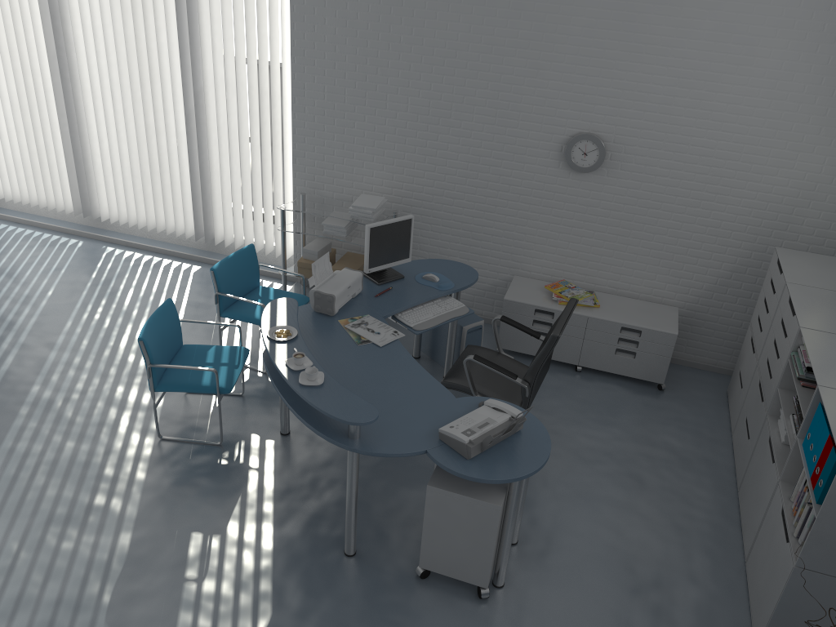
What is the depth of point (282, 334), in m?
3.808
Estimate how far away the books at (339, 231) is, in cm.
569.9
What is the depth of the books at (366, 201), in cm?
550.8
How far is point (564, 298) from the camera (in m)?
5.316
